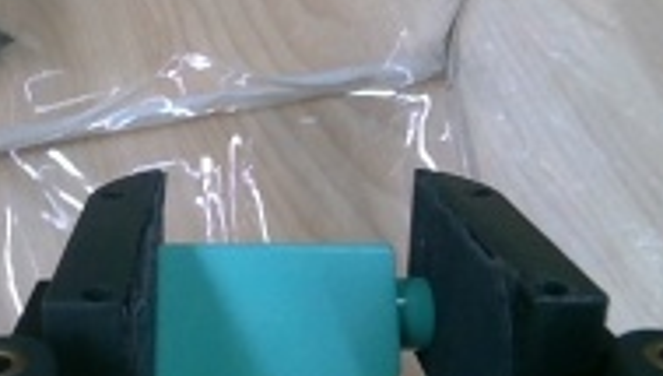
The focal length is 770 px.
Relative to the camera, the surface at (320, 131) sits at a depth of 308mm.
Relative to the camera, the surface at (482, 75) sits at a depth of 319mm.
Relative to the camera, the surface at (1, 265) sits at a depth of 285mm.
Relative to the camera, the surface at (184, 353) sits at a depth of 91mm.
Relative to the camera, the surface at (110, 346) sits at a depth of 70mm.
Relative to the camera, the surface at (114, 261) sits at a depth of 77mm.
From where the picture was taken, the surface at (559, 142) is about 311mm away.
